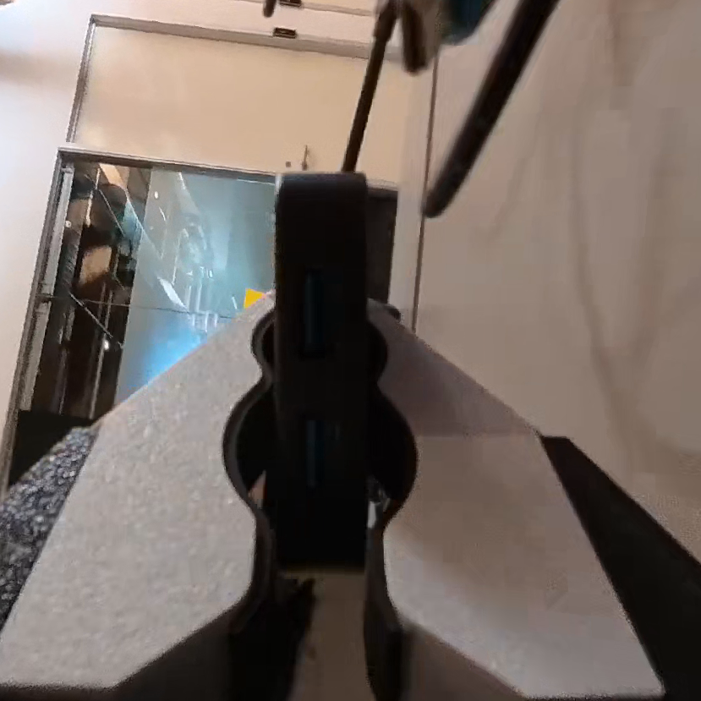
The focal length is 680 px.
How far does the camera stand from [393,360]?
112 millimetres

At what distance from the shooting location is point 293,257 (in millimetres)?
95

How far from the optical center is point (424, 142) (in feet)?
1.864

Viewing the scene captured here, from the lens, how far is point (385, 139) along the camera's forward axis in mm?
4453

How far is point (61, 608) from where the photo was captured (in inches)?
2.69

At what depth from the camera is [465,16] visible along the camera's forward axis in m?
0.100

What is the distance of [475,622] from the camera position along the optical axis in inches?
2.75

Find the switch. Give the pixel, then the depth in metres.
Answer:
(319, 375), 0.096 metres
